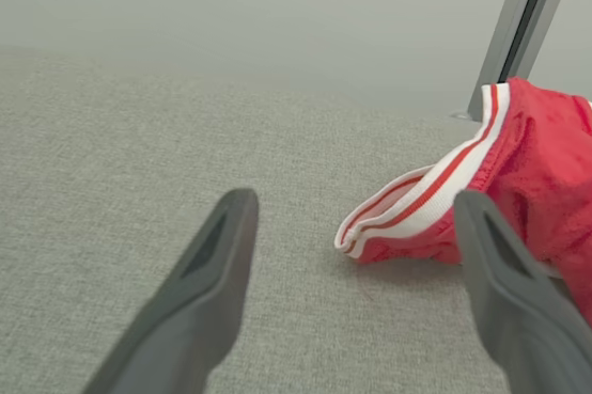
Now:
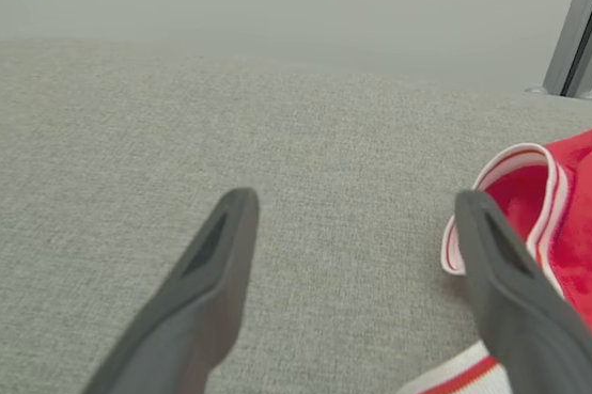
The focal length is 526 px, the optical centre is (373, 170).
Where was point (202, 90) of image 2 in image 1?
[133, 100]
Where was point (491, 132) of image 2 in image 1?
[399, 149]
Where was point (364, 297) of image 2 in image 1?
[266, 286]
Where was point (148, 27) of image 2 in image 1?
[86, 37]
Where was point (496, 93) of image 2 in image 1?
[410, 114]
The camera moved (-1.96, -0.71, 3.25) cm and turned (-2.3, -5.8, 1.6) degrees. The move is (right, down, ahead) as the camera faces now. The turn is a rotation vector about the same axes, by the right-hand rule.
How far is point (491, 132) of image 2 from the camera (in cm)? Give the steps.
In image 1: (399, 149)
Lens distortion: small
With the camera's turn undone = (399, 149) rotated by (2.3, 5.8, -1.6) degrees = (452, 126)
Parallax in x = 452 − 491 = -39 px
Pixels from centre = 452 − 373 = 79 px
Depth = (focal length × move right − pixels from centre × move ahead) / parallax = (526 × (-1.96) − 79 × 3.25) / (-39) = (-1030.96 − 256.75) / (-39) = -1287.71 / (-39) = 33.0 cm
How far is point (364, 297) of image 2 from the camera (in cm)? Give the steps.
In image 1: (266, 286)
Lens distortion: small
With the camera's turn undone = (266, 286) rotated by (2.3, 5.8, -1.6) degrees = (324, 265)
Parallax in x = 324 − 364 = -40 px
Pixels from centre = 324 − 373 = -49 px
Depth = (focal length × move right − pixels from centre × move ahead) / parallax = (526 × (-1.96) − (-49) × 3.25) / (-40) = (-1030.96 − (-159.25)) / (-40) = -871.71 / (-40) = 21.8 cm
